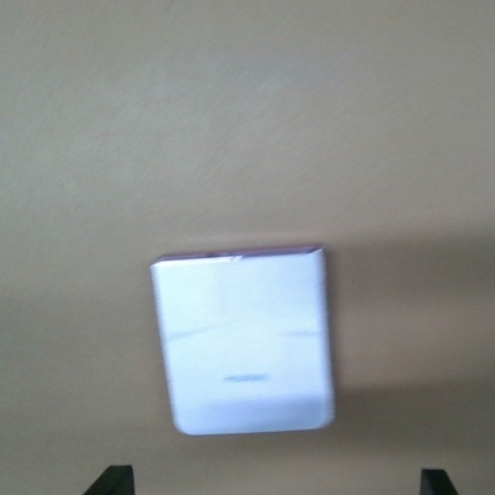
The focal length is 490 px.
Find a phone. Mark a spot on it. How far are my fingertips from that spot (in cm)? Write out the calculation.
Where the fingertips would meet: pixel (282, 481), depth ≈ 16.4 cm
Phone: pixel (242, 315), depth ≈ 21.5 cm
Forward = object depth - fingertip depth = 21.5 - 16.4 = 5.1 cm
Right of the fingertips ≈ -2.1 cm
Down from the fingertips ≈ -5.5 cm
Straight-line distance = sqrt(forward^2 + right^2 + down^2) = sqrt(5.1^2 + (-2.1)^2 + (-5.5)^2) = 7.8 cm
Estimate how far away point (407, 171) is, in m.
0.212
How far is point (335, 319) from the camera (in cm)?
22.9
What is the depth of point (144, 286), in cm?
23.1
